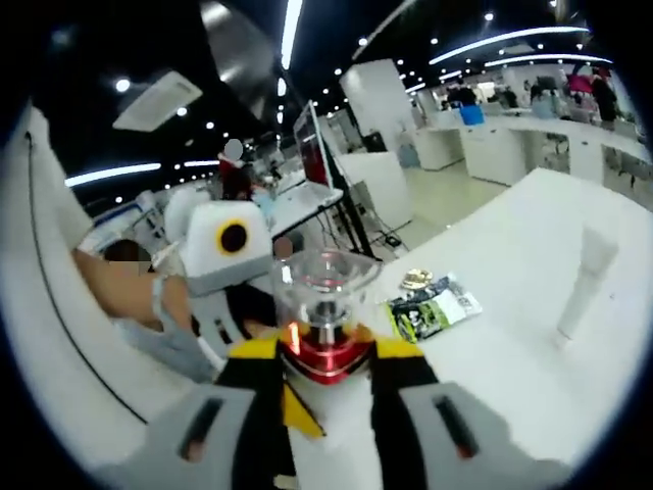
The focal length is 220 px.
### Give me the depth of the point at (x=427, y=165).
322.6 cm

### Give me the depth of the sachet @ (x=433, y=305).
34.5 cm

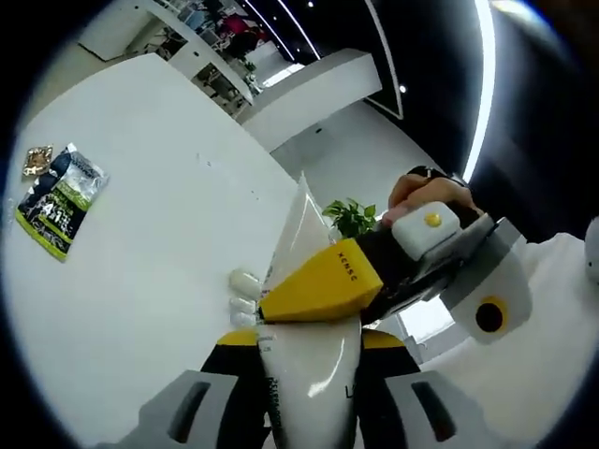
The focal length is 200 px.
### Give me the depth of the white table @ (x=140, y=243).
20.7 cm

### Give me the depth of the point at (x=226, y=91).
240.6 cm

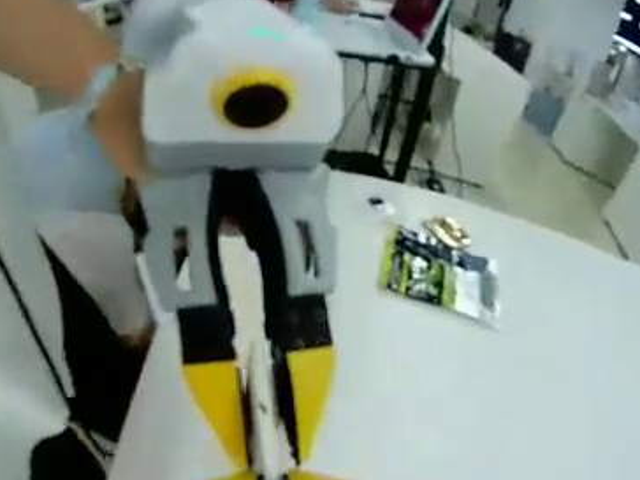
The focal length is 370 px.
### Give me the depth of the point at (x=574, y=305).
45.3 cm

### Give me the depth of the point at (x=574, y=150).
287.0 cm

